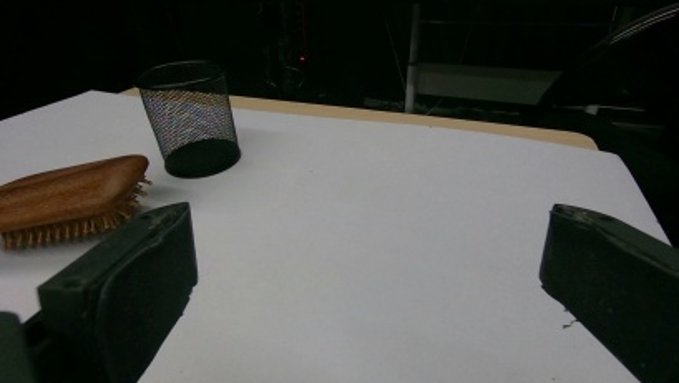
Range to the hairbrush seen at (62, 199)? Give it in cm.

Around 26.1 cm

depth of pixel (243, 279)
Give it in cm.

Around 25.2 cm

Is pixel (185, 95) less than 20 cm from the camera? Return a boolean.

False

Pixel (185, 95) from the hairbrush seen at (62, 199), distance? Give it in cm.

Around 13.1 cm

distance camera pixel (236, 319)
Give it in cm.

Around 22.4 cm

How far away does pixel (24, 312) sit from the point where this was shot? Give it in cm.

Around 23.3 cm

